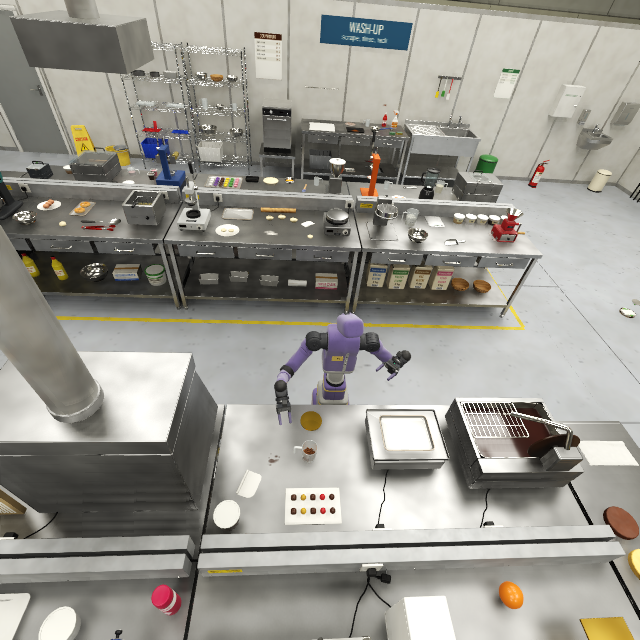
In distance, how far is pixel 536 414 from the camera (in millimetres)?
1940

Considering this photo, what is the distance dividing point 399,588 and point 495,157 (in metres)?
7.163

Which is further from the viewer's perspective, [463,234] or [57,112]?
[57,112]

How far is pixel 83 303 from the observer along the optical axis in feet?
12.252

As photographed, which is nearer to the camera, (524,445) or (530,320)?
(524,445)

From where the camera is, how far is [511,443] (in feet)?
5.911

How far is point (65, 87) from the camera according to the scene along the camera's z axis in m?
5.804

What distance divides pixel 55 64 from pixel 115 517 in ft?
8.866

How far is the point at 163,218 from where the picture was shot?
3436mm

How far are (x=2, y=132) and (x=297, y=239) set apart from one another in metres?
6.585

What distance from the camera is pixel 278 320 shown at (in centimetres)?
376.4

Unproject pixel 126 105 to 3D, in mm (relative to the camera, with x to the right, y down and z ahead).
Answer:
(-3281, -3637, 6016)

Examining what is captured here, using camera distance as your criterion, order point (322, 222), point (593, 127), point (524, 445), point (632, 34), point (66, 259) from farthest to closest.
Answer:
point (593, 127) > point (632, 34) > point (66, 259) > point (322, 222) > point (524, 445)

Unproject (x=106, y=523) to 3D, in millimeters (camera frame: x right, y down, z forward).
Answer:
(-929, 885, 1544)

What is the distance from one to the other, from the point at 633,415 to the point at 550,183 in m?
5.721

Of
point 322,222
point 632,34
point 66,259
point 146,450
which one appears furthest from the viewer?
point 632,34

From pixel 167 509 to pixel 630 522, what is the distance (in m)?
2.154

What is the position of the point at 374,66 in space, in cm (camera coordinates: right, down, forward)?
(88.8, -413.1, 578.3)

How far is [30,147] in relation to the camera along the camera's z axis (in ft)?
20.943

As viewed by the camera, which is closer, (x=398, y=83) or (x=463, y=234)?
(x=463, y=234)

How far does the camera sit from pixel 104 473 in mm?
1308

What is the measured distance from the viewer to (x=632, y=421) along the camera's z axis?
10.383 ft

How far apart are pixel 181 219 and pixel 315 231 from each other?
1.250 meters
